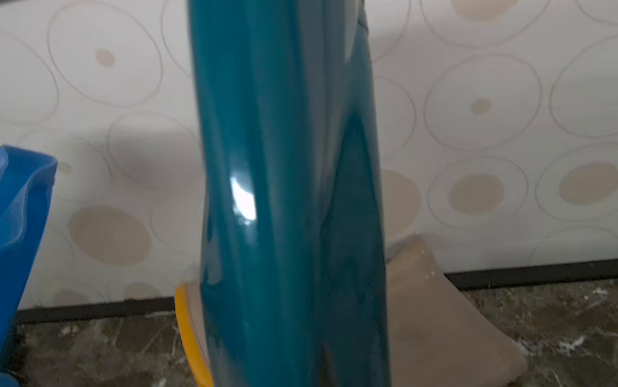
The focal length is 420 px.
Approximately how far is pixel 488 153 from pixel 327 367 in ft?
1.33

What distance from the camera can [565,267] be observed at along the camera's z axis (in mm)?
516

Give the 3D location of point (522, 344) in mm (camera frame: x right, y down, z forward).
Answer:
(215, 138, 463)

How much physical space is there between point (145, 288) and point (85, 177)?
0.20m

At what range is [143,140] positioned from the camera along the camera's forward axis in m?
0.44

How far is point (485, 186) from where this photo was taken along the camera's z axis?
46.9 centimetres

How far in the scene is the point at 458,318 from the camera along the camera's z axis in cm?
45.5

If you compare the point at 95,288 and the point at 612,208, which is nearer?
the point at 612,208

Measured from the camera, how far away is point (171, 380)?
511 mm

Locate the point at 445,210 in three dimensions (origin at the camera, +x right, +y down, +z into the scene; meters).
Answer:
(0.154, 0.014, 0.495)

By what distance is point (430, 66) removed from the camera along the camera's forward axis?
373 mm

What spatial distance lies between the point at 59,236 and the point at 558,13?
1.959 ft

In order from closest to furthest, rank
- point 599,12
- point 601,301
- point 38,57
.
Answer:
1. point 599,12
2. point 38,57
3. point 601,301

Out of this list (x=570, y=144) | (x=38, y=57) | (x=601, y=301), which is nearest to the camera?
(x=38, y=57)

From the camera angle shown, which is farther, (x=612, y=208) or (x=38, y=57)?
(x=612, y=208)

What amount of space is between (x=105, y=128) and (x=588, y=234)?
0.55 meters

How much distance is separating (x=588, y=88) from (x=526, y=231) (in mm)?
180

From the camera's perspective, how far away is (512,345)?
432 mm

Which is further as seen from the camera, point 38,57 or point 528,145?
point 528,145

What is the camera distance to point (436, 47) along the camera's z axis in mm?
360

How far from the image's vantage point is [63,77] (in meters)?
0.39

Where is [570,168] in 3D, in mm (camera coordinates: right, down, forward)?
(268, -27, 447)

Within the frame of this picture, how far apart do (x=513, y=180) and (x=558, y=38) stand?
154 mm
